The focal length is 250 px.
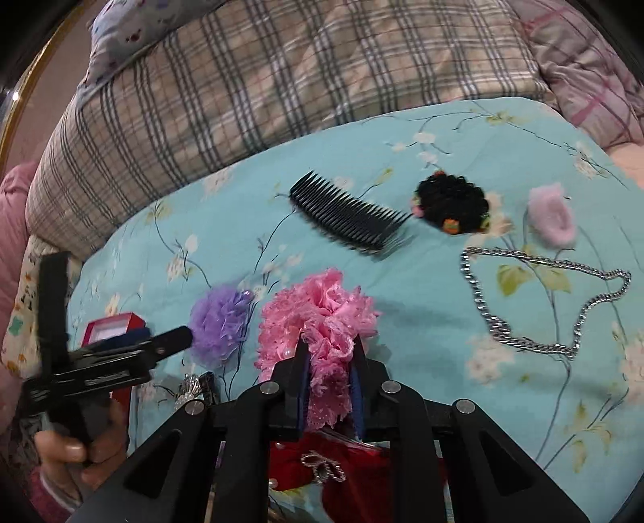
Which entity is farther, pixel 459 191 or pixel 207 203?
pixel 207 203

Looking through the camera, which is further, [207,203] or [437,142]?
[207,203]

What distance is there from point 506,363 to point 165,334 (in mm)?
236

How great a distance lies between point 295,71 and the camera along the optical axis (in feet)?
0.940

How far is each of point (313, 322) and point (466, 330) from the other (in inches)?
3.95

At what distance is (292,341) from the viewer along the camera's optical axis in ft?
0.375

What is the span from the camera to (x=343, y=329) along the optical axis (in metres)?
0.106

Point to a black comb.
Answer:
(350, 217)

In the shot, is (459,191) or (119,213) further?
(119,213)

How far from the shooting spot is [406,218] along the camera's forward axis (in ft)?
0.641

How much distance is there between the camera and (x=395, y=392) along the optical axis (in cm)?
7.3

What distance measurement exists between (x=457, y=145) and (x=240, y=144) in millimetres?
323

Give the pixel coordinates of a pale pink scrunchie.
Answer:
[552, 217]

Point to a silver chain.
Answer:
(543, 298)

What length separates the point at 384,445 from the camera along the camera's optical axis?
0.109 meters

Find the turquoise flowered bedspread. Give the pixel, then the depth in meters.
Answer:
(423, 322), 0.153 meters

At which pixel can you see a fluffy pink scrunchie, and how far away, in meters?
(318, 318), 0.112 meters

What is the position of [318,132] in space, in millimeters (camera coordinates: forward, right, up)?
(333, -14, 219)

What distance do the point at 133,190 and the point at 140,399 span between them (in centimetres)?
39.1

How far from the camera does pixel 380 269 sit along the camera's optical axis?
18.6cm

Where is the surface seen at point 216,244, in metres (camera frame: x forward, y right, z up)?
(0.297, -0.144, 0.041)

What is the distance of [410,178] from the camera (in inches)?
8.66
